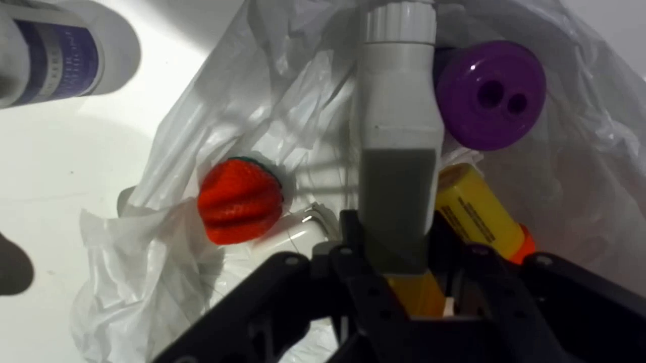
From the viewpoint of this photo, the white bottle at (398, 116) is 13 centimetres away.
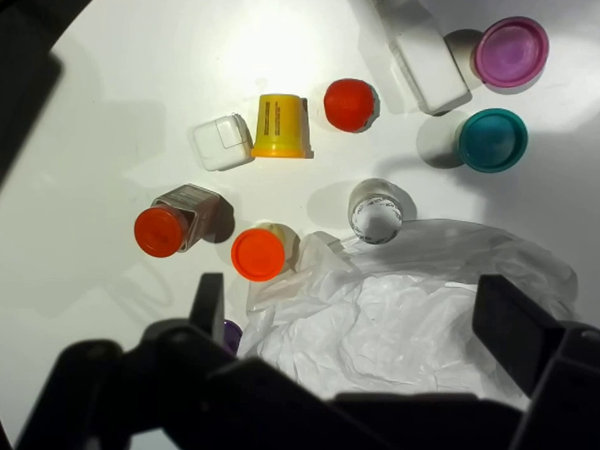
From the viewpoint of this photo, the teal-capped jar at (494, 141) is 39 centimetres away.
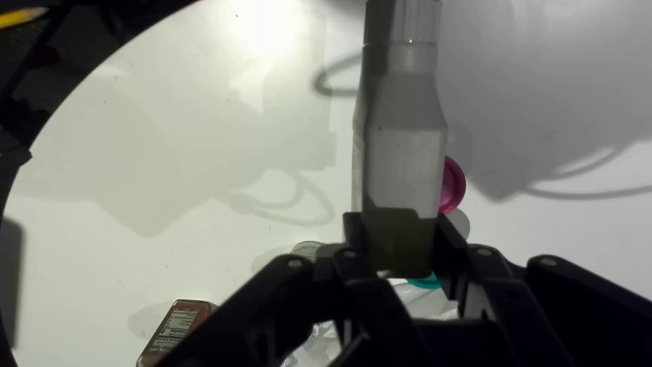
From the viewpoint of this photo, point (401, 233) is 15 centimetres away.
